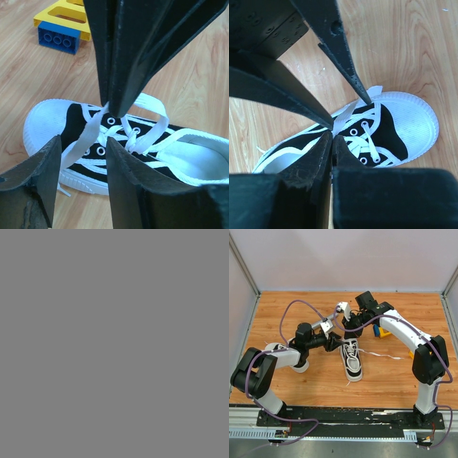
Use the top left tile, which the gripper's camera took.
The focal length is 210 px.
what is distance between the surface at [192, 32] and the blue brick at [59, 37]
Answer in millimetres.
249

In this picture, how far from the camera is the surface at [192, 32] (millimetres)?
110

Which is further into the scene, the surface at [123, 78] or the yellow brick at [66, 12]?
yellow brick at [66, 12]

